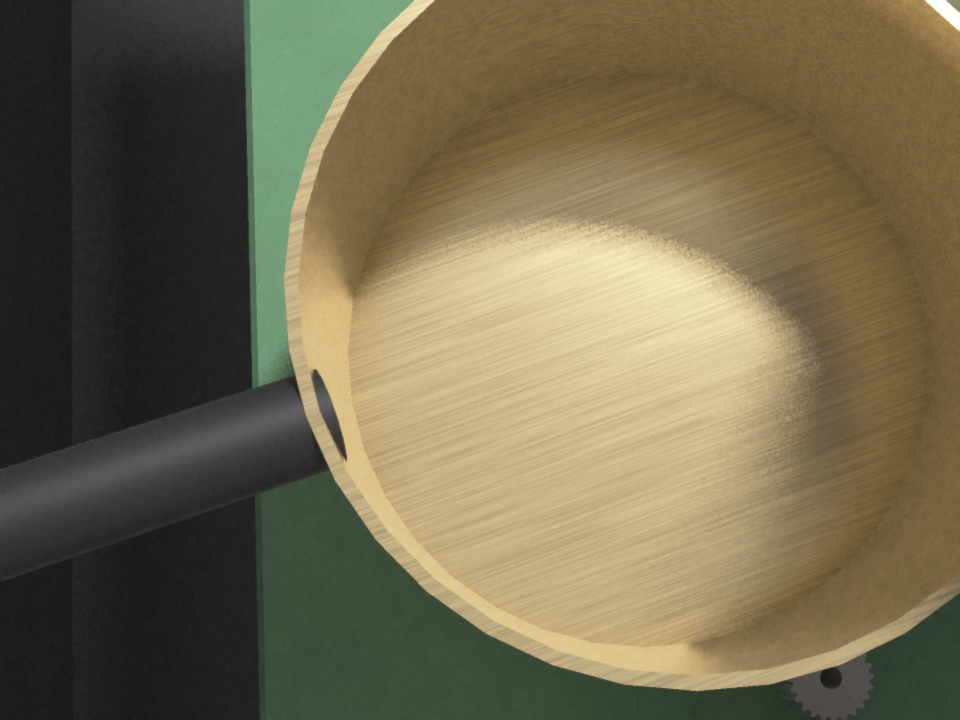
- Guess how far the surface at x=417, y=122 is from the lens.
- 0.372 metres
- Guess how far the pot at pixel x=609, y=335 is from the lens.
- 0.396 metres
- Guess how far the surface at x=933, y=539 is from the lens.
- 0.334 metres
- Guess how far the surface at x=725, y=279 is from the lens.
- 0.399 metres
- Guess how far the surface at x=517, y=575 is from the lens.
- 0.386 metres
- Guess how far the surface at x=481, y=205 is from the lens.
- 0.402 metres
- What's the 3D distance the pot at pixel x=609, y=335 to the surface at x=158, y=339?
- 0.713 metres
